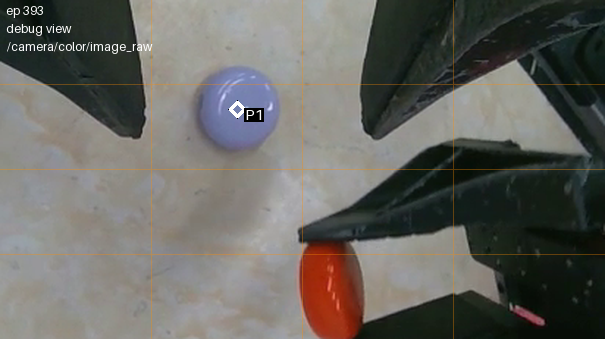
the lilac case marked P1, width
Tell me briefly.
Around 2.0in, I'd say.
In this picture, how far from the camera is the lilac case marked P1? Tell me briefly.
13.3in or so.
